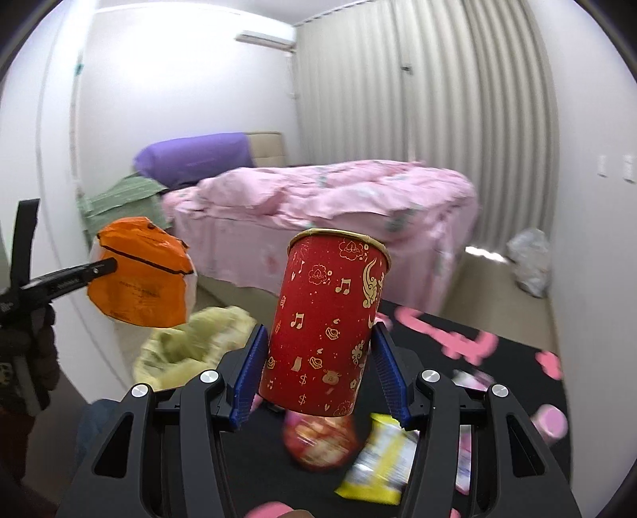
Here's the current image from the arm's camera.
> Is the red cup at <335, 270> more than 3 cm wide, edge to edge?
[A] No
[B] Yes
B
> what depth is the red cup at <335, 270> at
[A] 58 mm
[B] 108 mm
B
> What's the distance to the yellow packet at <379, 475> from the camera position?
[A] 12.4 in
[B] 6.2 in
B
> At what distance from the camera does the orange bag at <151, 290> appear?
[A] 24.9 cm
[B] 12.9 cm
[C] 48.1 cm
A
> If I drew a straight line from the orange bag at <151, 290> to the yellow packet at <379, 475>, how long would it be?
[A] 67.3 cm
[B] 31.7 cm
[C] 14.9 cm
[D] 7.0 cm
B
